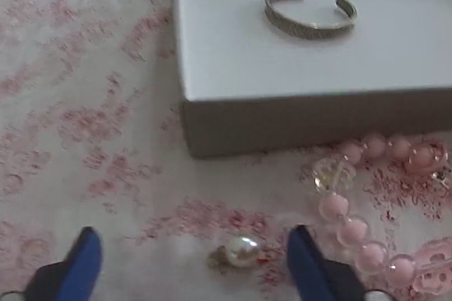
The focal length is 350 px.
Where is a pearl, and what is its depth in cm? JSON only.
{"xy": [241, 251], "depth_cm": 11.8}
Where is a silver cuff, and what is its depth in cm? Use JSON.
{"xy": [310, 31], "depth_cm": 20.3}
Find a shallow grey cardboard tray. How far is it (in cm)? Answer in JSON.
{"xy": [229, 127], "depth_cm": 13.9}
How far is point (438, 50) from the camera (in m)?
0.19
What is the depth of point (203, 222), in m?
0.14
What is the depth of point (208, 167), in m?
0.15
